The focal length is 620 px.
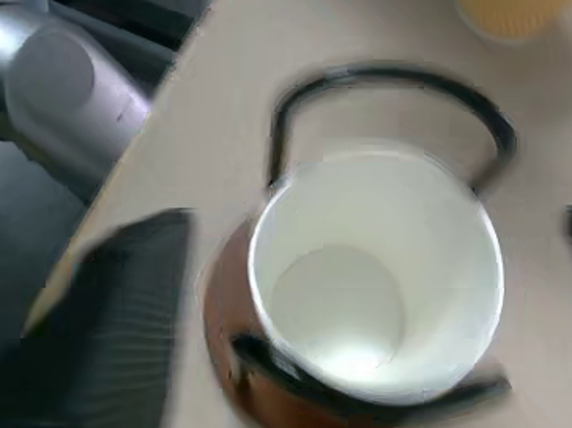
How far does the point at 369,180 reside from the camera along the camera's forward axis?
0.688 ft

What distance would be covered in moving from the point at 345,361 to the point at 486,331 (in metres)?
0.088

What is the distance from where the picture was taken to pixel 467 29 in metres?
0.307

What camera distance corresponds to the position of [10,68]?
413 millimetres

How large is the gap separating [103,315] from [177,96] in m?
0.230

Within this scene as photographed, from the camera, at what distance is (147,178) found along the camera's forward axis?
0.278 metres

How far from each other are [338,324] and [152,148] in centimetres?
11.3

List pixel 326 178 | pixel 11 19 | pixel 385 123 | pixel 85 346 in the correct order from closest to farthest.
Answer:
pixel 85 346, pixel 326 178, pixel 385 123, pixel 11 19

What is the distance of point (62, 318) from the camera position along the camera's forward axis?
72 millimetres

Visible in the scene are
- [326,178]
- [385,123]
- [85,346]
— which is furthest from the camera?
[385,123]

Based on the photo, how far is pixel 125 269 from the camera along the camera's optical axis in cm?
7.8

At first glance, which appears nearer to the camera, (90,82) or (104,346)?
(104,346)

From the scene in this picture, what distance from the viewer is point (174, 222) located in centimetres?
9.9

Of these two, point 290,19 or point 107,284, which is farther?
point 290,19

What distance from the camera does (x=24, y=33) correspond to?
41.4cm

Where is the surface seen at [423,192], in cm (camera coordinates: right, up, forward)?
(4.6, 0.7, 20.5)

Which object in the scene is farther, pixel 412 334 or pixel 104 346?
pixel 412 334

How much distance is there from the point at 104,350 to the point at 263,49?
248 mm

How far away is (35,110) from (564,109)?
1.124 feet

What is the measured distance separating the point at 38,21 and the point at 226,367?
0.969ft

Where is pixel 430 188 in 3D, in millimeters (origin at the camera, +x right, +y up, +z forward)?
(47, 8, 199)

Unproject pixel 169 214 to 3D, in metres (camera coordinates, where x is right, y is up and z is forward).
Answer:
(-0.019, 0.000, 0.101)

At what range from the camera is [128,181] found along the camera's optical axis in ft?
0.911
